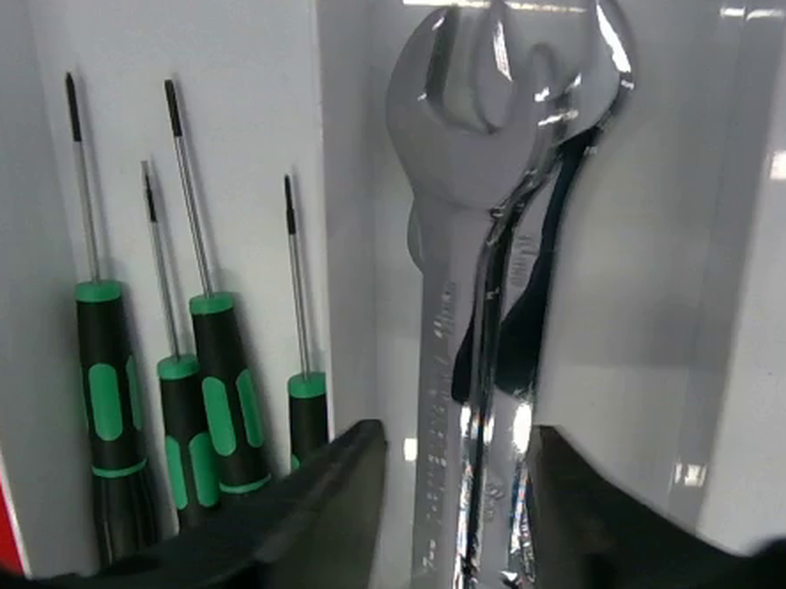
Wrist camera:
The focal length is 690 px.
> Suppose a pointer is wrongly resting on the green-and-black screwdriver at pixel [114, 409] instead of the silver wrench at pixel [473, 175]. To fix it, should it slide left or right in the picture?
right
> If the image is turned a quarter turn clockwise, does the green-and-black screwdriver at pixel [114, 409] end up higher or lower than the silver wrench at pixel [473, 175]?
higher
